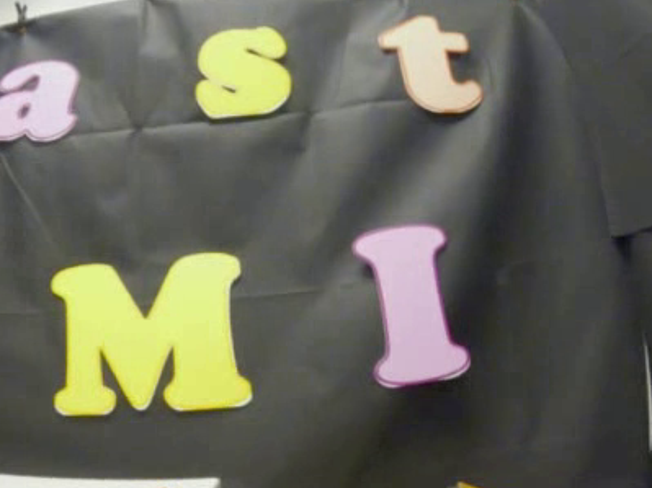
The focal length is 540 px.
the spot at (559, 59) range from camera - 1.061 meters
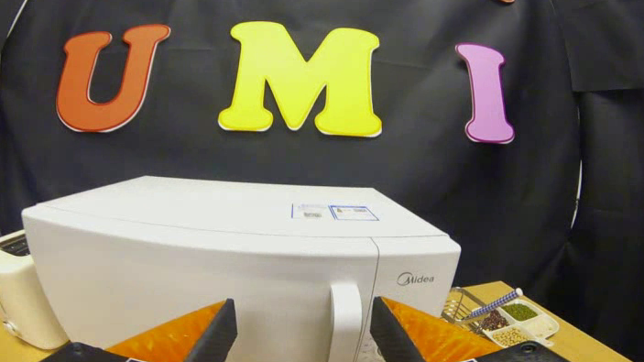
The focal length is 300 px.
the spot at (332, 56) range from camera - 0.608 meters
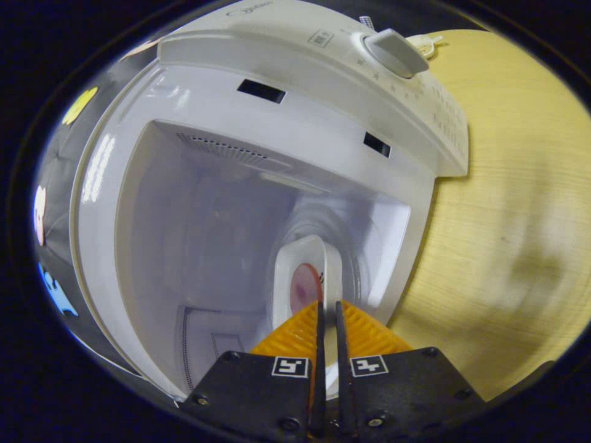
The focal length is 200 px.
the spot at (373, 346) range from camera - 0.074 meters
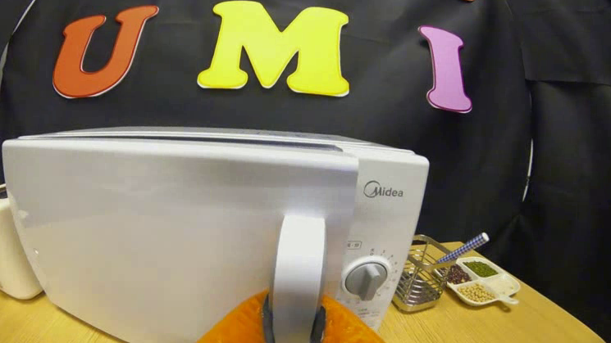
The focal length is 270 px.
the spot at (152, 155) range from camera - 0.124 meters
